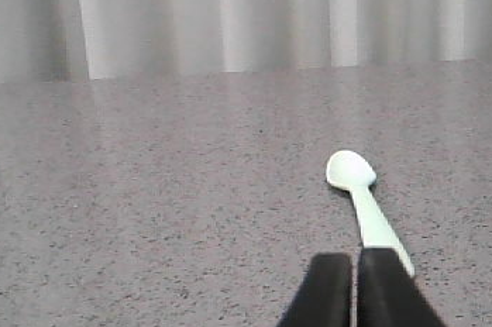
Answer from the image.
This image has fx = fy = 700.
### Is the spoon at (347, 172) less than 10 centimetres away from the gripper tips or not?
No

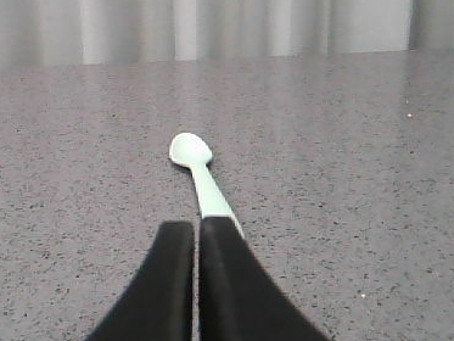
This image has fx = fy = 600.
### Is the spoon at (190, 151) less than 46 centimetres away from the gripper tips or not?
Yes

